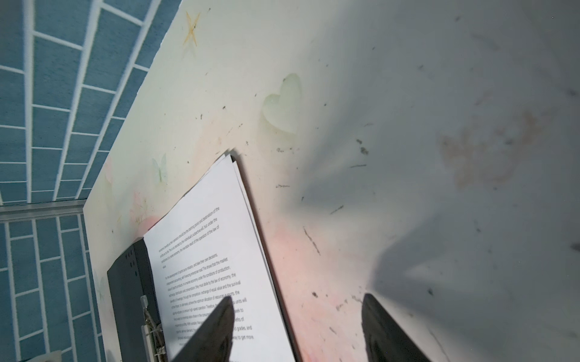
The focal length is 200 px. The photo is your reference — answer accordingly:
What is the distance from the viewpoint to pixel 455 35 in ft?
0.257

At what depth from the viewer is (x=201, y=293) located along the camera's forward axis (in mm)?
198

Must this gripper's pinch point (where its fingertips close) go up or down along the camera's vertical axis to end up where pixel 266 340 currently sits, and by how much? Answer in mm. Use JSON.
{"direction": "down", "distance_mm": 53}

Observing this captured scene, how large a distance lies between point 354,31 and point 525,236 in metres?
0.106

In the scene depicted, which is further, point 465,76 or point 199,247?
point 199,247

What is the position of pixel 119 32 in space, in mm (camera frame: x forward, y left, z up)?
(229, 196, 165)

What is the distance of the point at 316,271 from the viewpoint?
12.1 cm

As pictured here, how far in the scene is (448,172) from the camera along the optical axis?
8.2 cm

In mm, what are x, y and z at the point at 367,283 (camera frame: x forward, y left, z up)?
(104, -38, -45)

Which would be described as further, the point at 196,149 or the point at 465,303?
the point at 196,149

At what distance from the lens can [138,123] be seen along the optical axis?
0.280m

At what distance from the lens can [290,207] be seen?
130 millimetres

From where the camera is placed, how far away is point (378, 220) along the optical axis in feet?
0.324

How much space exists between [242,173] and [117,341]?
1.751ft

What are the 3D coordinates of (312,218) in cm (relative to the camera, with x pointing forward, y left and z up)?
(12.1, -1.1, -1.7)

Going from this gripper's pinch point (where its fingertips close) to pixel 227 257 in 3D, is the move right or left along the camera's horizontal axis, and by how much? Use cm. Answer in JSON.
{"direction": "left", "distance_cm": 5.3}

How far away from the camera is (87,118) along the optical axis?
0.328 metres

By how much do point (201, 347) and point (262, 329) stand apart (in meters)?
0.097

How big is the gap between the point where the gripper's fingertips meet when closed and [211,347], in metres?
0.037

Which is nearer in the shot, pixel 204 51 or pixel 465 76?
pixel 465 76

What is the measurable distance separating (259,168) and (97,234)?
21.90 inches

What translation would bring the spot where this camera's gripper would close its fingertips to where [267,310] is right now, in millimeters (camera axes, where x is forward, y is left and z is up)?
(50, 17, -31)

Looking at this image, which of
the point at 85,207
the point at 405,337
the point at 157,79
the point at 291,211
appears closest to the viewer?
the point at 405,337

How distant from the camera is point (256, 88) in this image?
5.58 inches

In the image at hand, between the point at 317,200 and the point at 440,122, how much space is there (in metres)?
0.066

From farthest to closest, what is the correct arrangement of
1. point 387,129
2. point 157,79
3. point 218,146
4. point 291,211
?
point 157,79 → point 218,146 → point 291,211 → point 387,129

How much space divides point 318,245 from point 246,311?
3.43 inches
